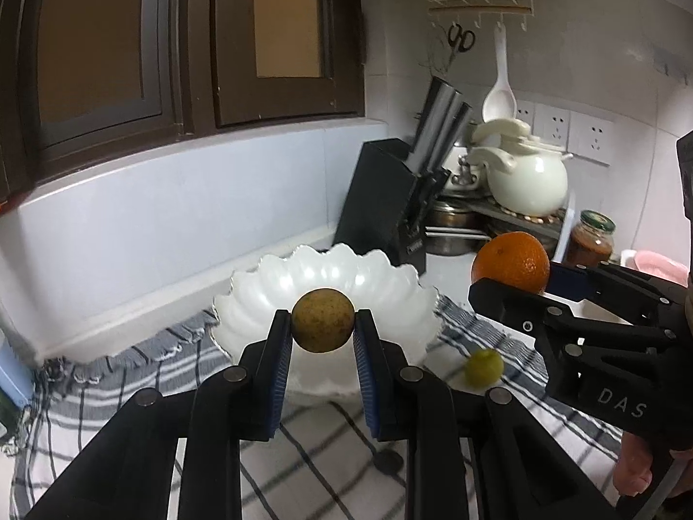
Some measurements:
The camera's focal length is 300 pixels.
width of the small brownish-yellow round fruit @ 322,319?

2.5 cm

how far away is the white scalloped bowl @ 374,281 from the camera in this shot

That's 44.9 cm.

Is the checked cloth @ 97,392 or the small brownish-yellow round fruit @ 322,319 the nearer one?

The small brownish-yellow round fruit.

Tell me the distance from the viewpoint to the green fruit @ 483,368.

Approximately 27.8 cm.

